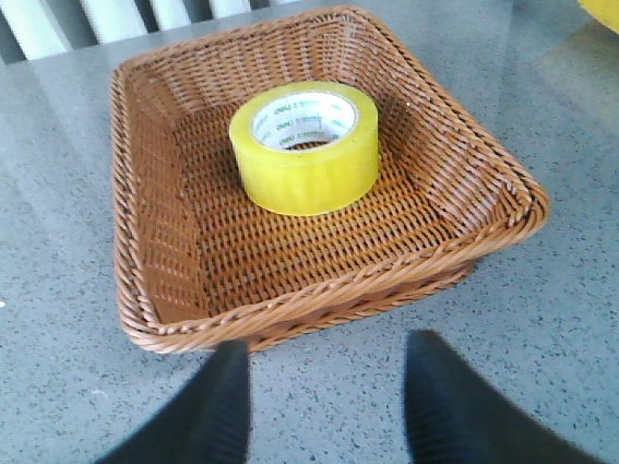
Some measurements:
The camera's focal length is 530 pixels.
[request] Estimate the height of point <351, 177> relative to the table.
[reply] About 36 millimetres.
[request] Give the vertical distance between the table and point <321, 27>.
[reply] About 54 millimetres.
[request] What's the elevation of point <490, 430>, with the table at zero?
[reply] About 201 millimetres.
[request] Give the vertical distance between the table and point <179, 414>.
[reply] About 200 millimetres.
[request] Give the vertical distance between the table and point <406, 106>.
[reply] About 42 millimetres.
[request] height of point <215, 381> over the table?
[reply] About 194 millimetres.
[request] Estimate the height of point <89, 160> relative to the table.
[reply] About 0 millimetres.
